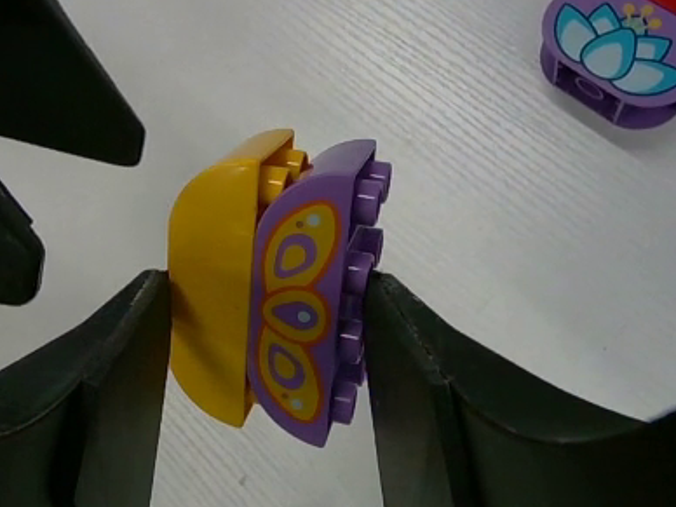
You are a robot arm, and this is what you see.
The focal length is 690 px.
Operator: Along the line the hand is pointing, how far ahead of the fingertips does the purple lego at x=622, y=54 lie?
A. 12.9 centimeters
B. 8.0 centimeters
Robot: A.
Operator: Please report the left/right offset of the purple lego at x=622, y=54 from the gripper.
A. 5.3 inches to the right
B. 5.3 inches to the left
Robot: A.
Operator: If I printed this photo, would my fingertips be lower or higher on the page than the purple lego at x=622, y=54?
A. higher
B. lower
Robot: B.
